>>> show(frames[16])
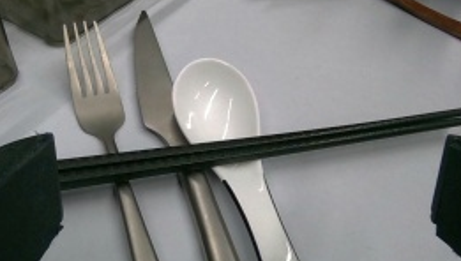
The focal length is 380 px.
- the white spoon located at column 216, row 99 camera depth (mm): 190
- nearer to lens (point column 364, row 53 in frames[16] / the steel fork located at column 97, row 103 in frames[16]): steel fork located at column 97, row 103 in frames[16]
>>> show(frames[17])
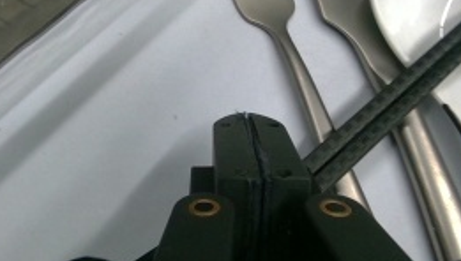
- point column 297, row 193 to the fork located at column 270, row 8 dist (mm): 95
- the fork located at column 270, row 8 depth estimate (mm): 147
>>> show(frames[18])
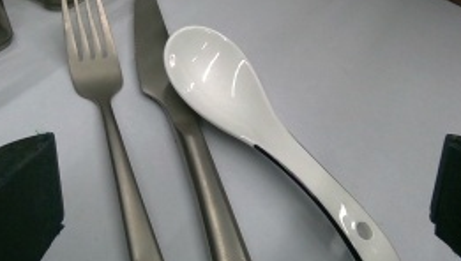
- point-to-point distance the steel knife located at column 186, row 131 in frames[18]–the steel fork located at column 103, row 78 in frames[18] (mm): 52
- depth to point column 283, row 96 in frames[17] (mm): 136
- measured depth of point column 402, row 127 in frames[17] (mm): 131
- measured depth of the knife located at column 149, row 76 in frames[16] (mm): 210
